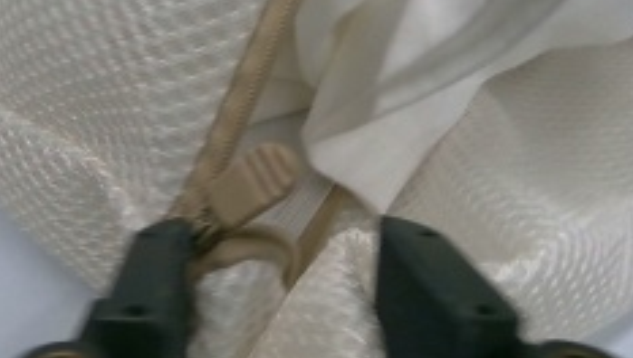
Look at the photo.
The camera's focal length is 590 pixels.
Operator: Pixel <628, 218> vs pixel <99, 166>: how much deeper into the scene is the first?
Options: 4.6 cm | 15.9 cm | 29.5 cm | 8.5 cm
Robot: 4.6 cm
Operator: Pixel <495, 145> vs pixel <148, 120>: how much deeper into the scene is the first?
Options: 7.4 cm | 15.1 cm
Robot: 7.4 cm
Operator: Pixel <433, 215> vs pixel <158, 101>: how much deeper into the scene is the first?
Options: 2.8 cm | 4.3 cm
Robot: 4.3 cm
